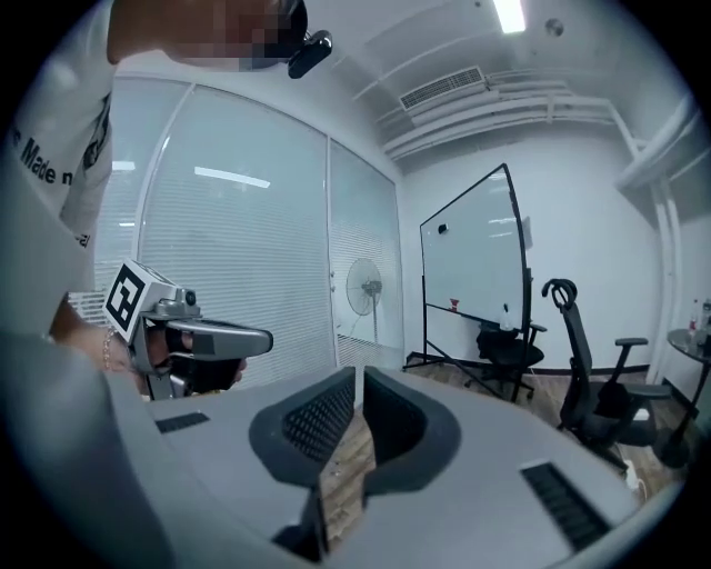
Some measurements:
Question: Next: the point at 210,229 or the point at 467,360, which is closer to the camera?
Answer: The point at 210,229

Question: What's the depth to the point at 212,275?
Answer: About 25.3 in

Question: Is the point at 501,202 at a shallower depth than the point at 414,211? Return a boolean.
Answer: True

